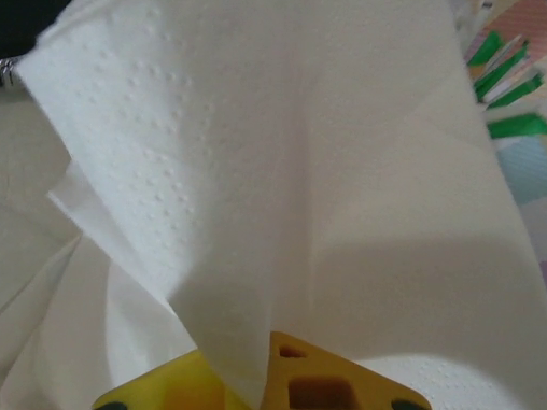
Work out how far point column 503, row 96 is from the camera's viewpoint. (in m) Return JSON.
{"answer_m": 0.430}
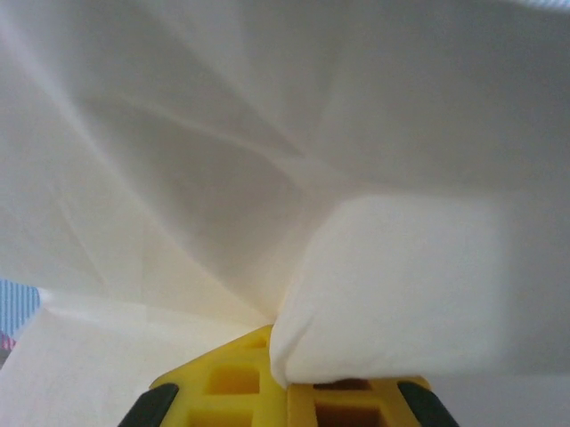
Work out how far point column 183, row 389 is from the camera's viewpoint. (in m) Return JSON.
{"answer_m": 0.062}
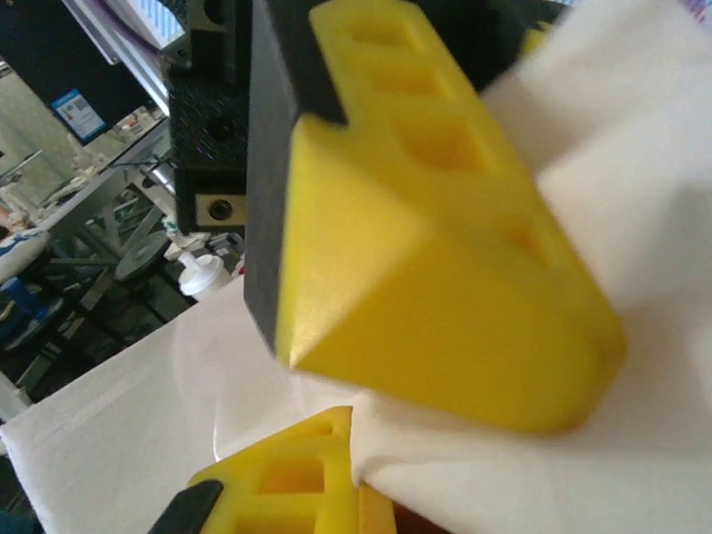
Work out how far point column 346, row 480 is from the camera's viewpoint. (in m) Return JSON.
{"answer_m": 0.063}
